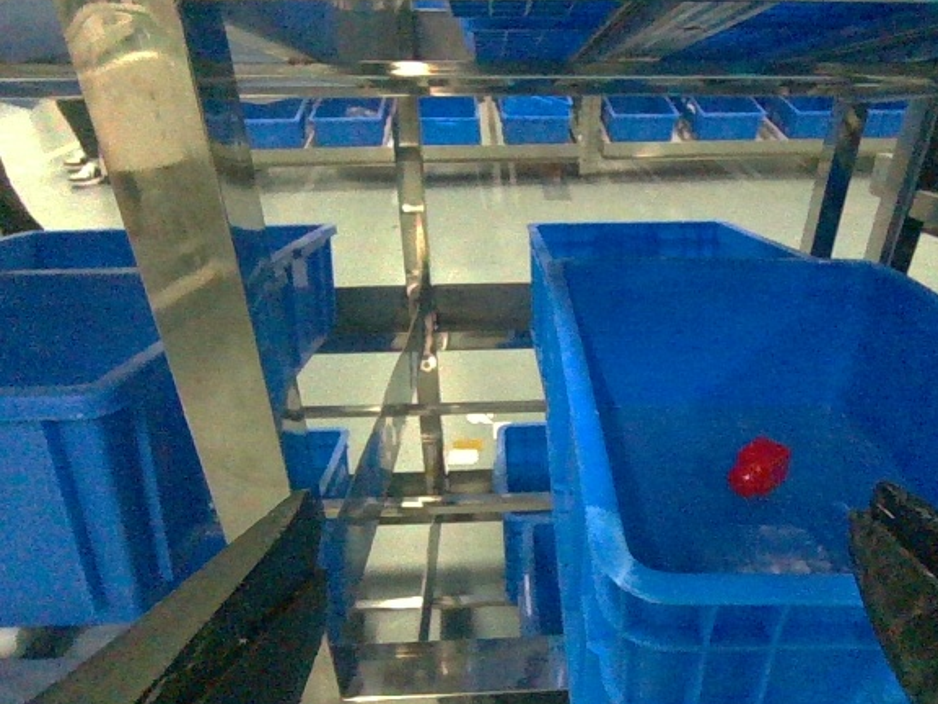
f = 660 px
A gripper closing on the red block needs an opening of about forty-six millimetres.
